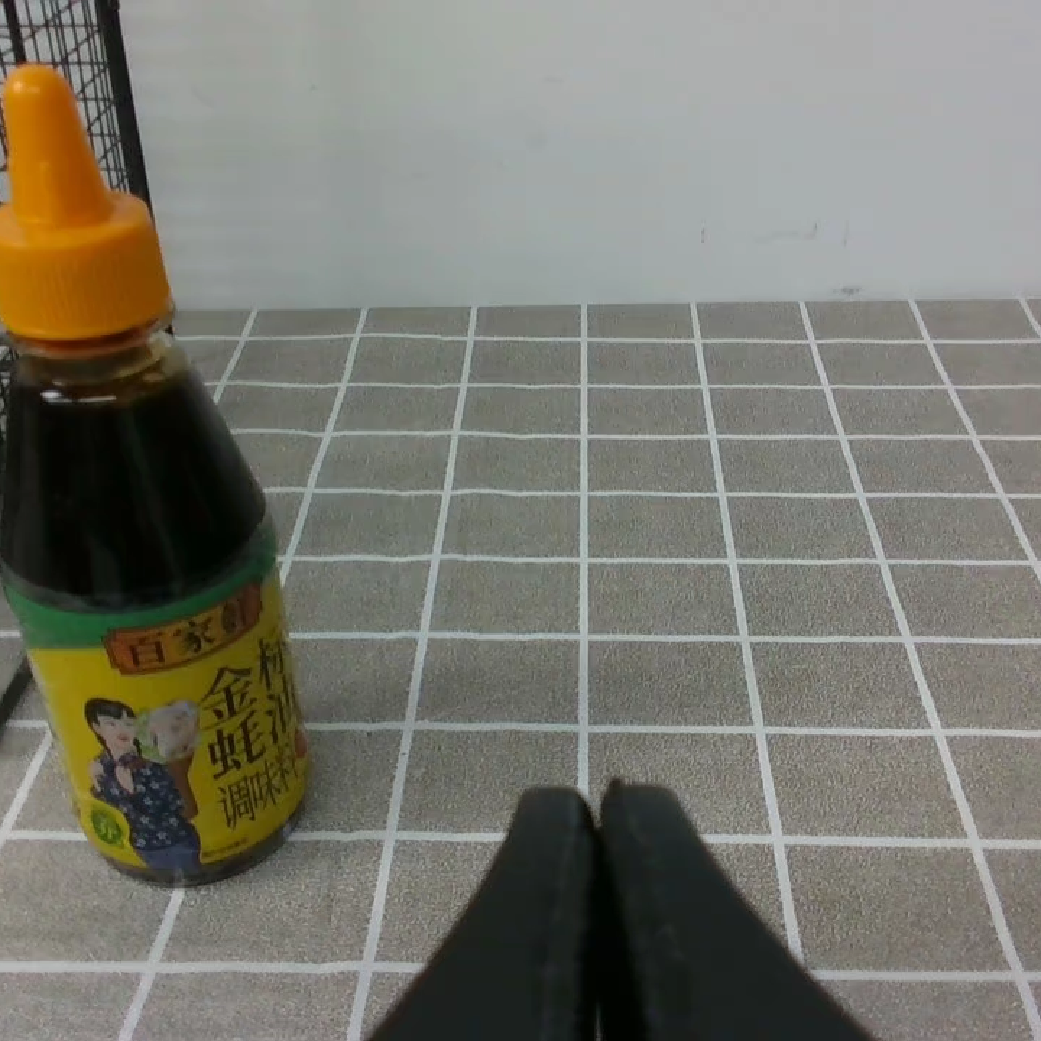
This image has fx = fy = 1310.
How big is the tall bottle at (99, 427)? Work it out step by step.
True size ≈ 17.9 cm
Endpoints: (2, 99), (232, 872)
Apparent size = √((232 - 2)² + (872 - 99)²) = 806 px
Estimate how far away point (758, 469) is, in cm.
47.0
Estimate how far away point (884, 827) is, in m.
0.327
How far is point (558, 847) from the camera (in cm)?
10.1
